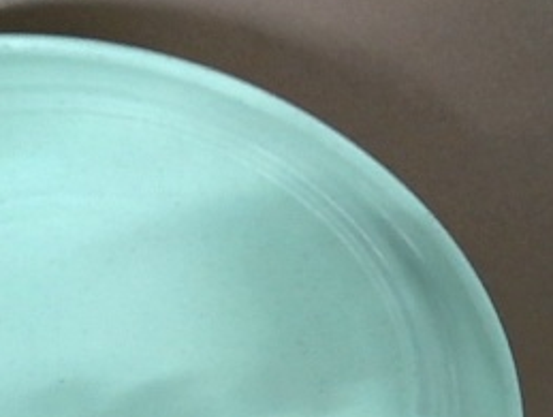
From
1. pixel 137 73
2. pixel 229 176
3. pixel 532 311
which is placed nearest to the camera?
pixel 137 73

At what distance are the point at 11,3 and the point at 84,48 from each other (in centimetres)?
3.4

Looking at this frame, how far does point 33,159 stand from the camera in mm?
173

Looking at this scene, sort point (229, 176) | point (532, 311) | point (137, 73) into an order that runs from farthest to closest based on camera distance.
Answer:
point (532, 311) → point (229, 176) → point (137, 73)

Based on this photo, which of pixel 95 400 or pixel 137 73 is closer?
pixel 137 73

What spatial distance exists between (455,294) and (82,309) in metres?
0.08

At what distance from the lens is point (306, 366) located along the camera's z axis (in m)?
0.20

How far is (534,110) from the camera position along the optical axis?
0.18 meters

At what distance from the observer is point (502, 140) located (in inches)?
7.06

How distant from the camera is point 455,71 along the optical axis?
0.17 metres

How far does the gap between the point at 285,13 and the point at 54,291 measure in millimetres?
81

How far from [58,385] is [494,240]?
0.357 ft

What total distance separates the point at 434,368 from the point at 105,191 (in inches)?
3.29

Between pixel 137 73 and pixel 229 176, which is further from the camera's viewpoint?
pixel 229 176

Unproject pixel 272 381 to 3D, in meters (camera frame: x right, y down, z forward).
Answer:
(-0.001, 0.042, 0.197)

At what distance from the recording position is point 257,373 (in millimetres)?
196

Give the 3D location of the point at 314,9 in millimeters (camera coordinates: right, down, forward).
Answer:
(8, -40, 168)

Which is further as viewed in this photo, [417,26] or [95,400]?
[95,400]

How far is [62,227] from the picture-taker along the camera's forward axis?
0.18 meters

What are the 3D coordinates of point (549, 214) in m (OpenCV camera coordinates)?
(0.062, 0.002, 0.186)

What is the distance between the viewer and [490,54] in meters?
0.17

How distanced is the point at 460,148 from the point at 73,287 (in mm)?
91

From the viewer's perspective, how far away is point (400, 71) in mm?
173
